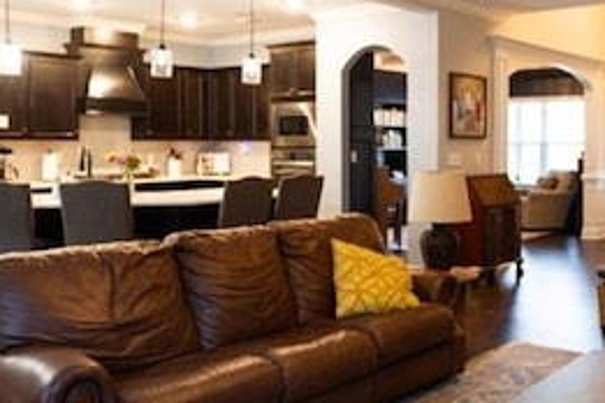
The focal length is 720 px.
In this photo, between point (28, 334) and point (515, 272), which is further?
point (515, 272)

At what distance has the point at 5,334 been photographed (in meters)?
3.10

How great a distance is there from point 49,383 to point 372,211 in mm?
5836

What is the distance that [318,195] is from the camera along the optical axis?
6216 mm

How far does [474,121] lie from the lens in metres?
7.16

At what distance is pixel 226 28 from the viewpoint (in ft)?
30.0

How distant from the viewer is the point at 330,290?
3842 mm

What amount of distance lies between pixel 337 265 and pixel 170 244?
82cm

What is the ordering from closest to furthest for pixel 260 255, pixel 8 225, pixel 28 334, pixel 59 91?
1. pixel 28 334
2. pixel 260 255
3. pixel 8 225
4. pixel 59 91

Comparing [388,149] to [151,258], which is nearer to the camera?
[151,258]

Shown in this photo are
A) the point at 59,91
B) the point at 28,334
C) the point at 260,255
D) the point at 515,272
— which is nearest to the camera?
the point at 28,334

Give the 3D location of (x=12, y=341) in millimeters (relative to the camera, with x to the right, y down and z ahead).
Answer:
(-1044, 522, 3090)

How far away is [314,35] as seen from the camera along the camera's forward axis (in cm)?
873

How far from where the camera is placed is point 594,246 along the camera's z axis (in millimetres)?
8711

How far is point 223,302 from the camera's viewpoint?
11.6 ft

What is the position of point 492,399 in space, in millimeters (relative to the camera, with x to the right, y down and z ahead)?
(992, 1033, 3672)

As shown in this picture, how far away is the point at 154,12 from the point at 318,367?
5.95 meters

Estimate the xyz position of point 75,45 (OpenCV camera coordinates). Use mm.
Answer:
(-2399, -1752, 8754)

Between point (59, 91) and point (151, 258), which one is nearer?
point (151, 258)

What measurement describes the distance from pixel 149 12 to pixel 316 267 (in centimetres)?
525

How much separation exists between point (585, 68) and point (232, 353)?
24.5 feet

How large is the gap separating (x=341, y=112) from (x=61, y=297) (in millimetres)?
4725

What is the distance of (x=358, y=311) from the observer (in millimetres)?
3760
